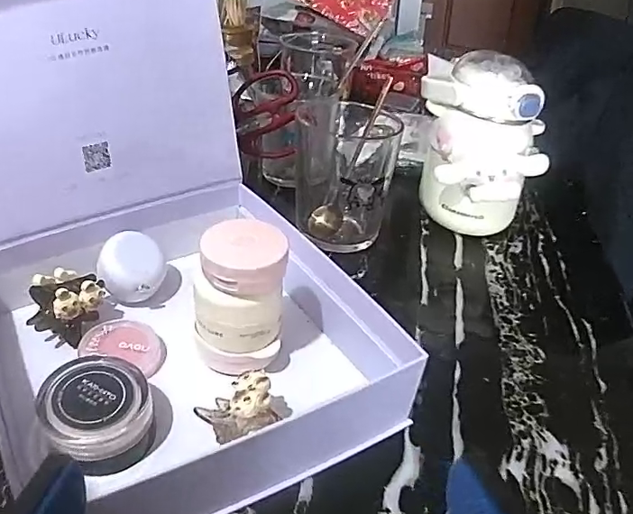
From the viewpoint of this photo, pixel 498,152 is 45.0 centimeters away.
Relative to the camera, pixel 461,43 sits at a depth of 378.1 centimeters.
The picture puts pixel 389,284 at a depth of 44.4 centimeters.
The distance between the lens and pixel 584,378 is 37.4 centimeters.
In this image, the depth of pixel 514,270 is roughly 47.9 centimeters.
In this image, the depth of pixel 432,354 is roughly 38.1 centimeters.
